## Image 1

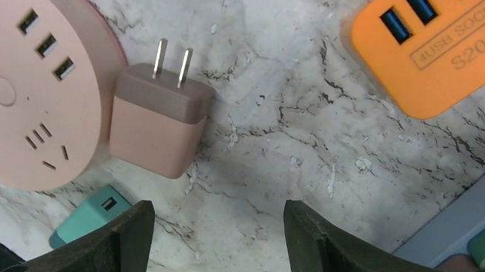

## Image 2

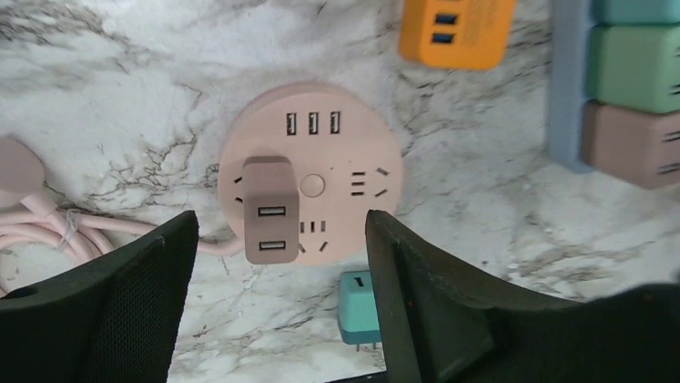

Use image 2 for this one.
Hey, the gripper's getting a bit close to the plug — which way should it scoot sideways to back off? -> left
